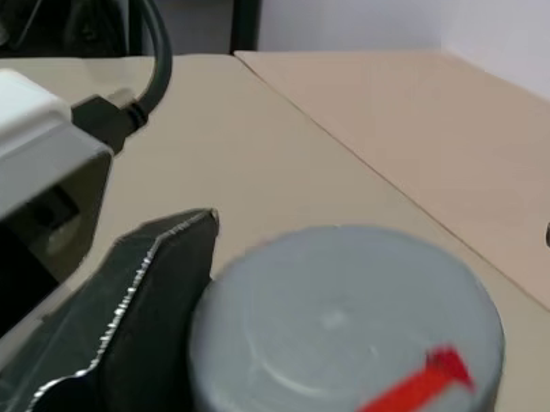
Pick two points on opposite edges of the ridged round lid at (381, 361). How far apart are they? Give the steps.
Physical size ≈ 4.4 cm
Edges: (189, 338), (502, 376)
Size in pixels = √((502 - 189)² + (376 - 338)²) = 315 px
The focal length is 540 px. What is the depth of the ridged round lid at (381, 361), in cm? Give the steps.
Distance from the camera = focal length · physical size / size in pixels = 540 · 4.4 / 315 = 7.5 cm
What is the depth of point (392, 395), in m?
0.067
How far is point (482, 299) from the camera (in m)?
0.086
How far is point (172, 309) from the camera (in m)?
0.073
